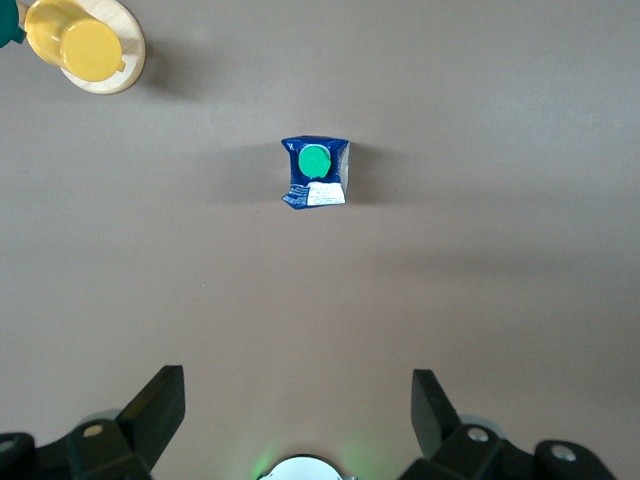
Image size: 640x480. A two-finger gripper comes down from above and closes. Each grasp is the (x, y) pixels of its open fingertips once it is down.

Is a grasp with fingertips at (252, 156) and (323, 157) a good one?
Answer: No

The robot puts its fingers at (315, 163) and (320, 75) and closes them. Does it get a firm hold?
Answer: No

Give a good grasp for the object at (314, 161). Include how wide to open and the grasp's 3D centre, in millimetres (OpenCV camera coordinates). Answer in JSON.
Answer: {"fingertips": [[283, 171], [351, 175]], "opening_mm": 73, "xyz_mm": [-6, -76, 416]}

